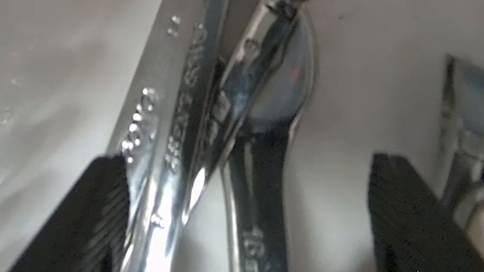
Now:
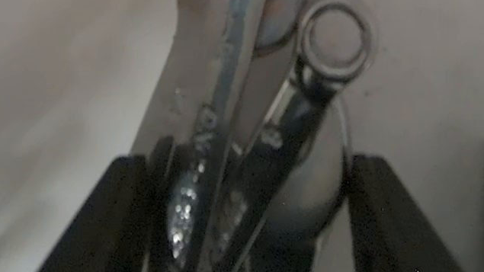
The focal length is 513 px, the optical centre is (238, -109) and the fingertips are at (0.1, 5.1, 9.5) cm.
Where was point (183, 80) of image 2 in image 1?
[178, 9]
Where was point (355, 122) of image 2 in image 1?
[325, 39]
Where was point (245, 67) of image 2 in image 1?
out of view
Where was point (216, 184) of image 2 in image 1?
[206, 88]
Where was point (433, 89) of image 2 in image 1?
[397, 13]
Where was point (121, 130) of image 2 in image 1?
[131, 51]
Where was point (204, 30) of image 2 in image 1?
out of view
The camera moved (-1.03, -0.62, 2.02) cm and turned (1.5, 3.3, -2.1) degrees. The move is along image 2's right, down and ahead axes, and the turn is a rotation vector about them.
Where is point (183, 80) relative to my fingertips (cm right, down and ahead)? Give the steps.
Same point in image 1: (178, 9)
Lens distortion: small
Corrected for the turn = (178, 9) rotated by (-1.5, -3.3, 2.1) degrees = (143, 21)
Disparity in y = 21 - 80 = -59 px
Pixels from centre = 21 - (-109) = 130 px
Depth = (focal length × move down - pixels from centre × move ahead) / disparity = (513 × (-0.62) - 130 × 2.02) / (-59) = (-318.06 - 262.6) / (-59) = -580.66 / (-59) = 9.8 cm
Right of the camera ≈ -1.1 cm
Down from the camera ≈ 3.4 cm
From the fingertips = (right, down, depth) - fingertips = (-1.1, 3.4, 9.8) - (0.1, 5.1, 9.5) = (-1.2, -1.7, 0.3) cm
Is that point where the fingertips would close? maybe
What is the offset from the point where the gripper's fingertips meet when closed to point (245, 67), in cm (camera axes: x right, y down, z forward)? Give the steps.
Same point in image 1: out of view, so can't triangulate
Estimated depth ≈ 8.6 cm
Right of the camera ≈ 0.1 cm
Down from the camera ≈ 2.7 cm
From the fingertips = (right, down, depth) - fingertips = (0.1, 2.7, 8.6) - (0.1, 5.1, 9.5) = (0.0, -2.4, -0.9) cm
Is that point where the fingertips would close? no
